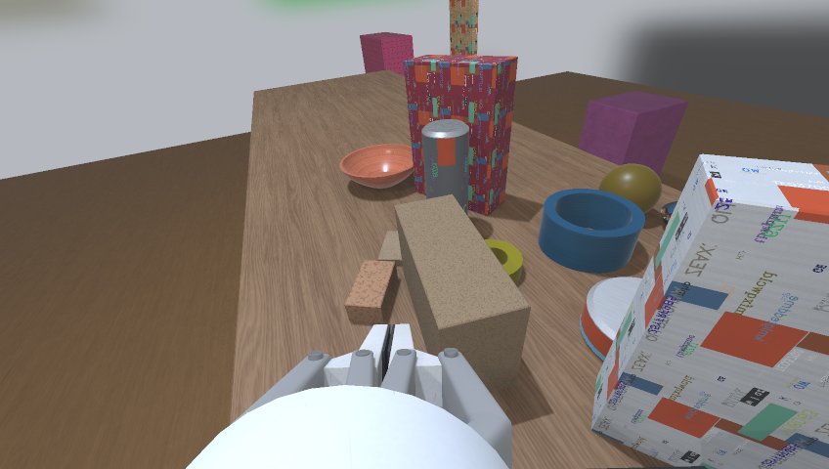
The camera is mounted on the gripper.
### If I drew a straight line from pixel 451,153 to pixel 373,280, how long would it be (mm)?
159 millimeters.

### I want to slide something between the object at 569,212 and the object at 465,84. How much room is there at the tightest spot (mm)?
72 millimeters.

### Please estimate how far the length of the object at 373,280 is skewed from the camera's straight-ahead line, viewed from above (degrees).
13 degrees.

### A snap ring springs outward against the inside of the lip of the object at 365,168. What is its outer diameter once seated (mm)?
127 millimeters.

